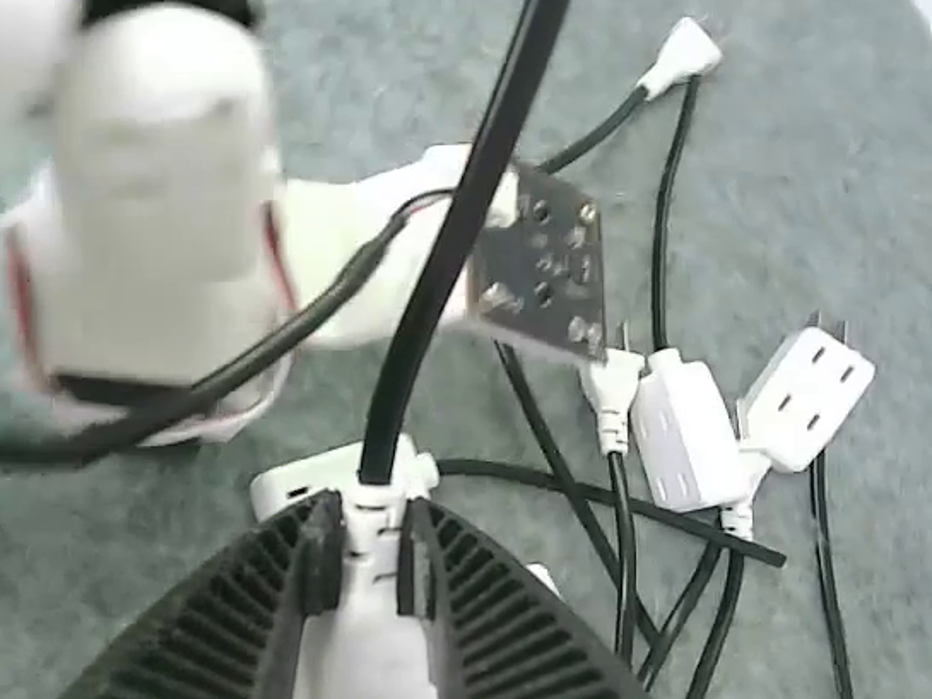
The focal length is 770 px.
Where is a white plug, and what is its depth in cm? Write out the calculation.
Position in the image: (690, 53)
Endpoints: (646, 94), (707, 34)
Apparent size = sqrt((707 - 646)**2 + (94 - 34)**2) = 86 px
Actual size ~ 3.8 cm
Depth = focal length * actual size / apparent size = 770 * 3.8 / 86 = 34.0 cm
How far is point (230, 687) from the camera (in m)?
0.085
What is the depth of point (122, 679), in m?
0.086
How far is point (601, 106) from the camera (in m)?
0.317
